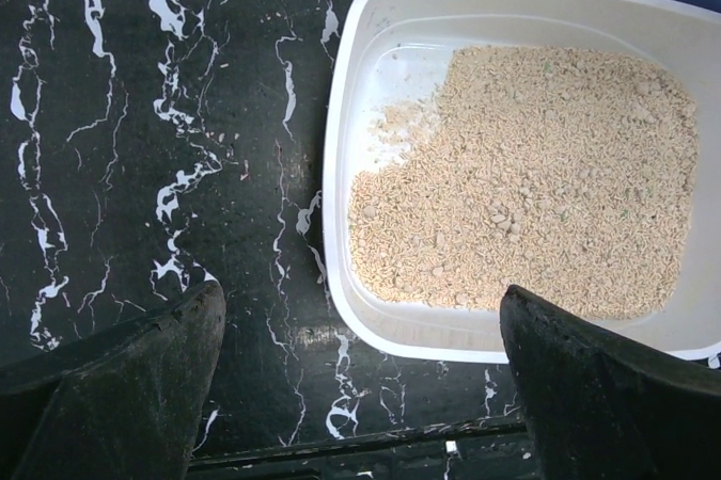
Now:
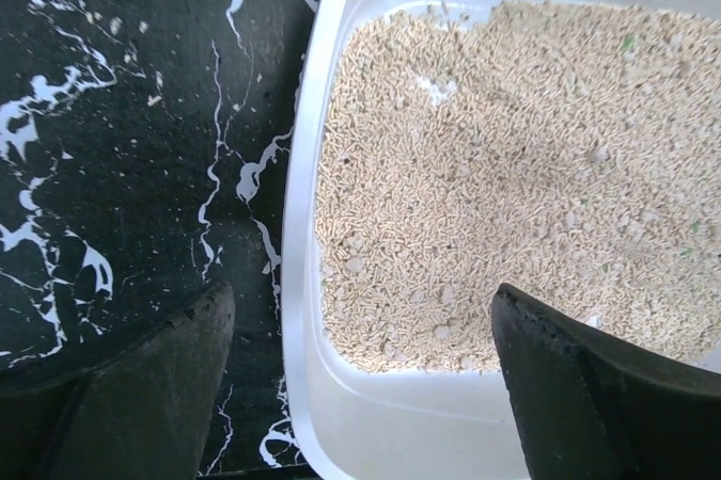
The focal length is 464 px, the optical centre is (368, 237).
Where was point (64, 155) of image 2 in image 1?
[193, 215]
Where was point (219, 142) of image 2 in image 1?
[283, 198]
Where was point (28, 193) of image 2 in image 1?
[172, 240]
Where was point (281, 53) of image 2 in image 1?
[315, 139]
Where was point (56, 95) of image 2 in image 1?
[189, 180]
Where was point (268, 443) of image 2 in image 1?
[332, 417]
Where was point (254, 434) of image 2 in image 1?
[321, 410]
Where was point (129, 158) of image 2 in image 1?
[230, 213]
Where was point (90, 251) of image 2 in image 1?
[207, 275]
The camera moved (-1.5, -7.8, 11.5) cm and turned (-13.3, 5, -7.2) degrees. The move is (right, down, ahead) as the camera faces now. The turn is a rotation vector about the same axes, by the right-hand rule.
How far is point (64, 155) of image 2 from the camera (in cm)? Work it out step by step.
Match in image 1: (193, 215)
Lens distortion: small
With the camera's turn undone = (193, 215) rotated by (13.3, -5, 7.2) degrees = (147, 74)
Parallax in x = 147 - 64 = 83 px
Pixels from centre = 147 - 368 = -221 px
Depth = (focal length · move right - pixels from centre · move ahead) / parallax = (464 · (-1.5) - (-221) · 11.5) / 83 = (-696 - (-2541.5)) / 83 = 1845.5 / 83 = 22.2 cm
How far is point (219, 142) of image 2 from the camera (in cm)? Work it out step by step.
Match in image 1: (283, 198)
Lens distortion: small
With the camera's turn undone = (283, 198) rotated by (13.3, -5, 7.2) degrees = (248, 69)
Parallax in y = 69 - 142 = -73 px
Pixels from centre = 69 - 237 = -168 px
Depth = (focal length · move down - pixels from centre · move ahead) / parallax = (464 · (-7.8) - (-168) · 11.5) / (-73) = (-3619.2 - (-1932)) / (-73) = -1687.2 / (-73) = 23.1 cm
